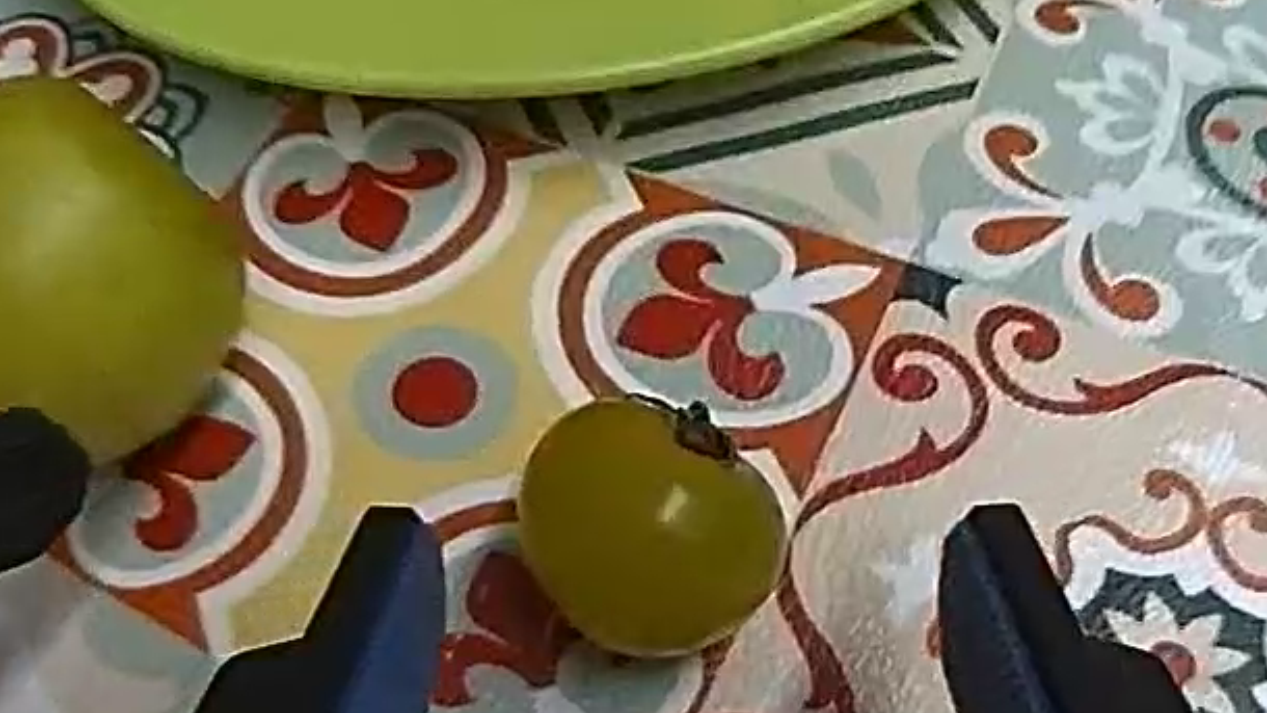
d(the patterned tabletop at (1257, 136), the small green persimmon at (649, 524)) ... 124 mm.
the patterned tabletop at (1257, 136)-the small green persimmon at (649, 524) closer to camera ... The small green persimmon.
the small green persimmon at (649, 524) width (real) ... 29 mm.
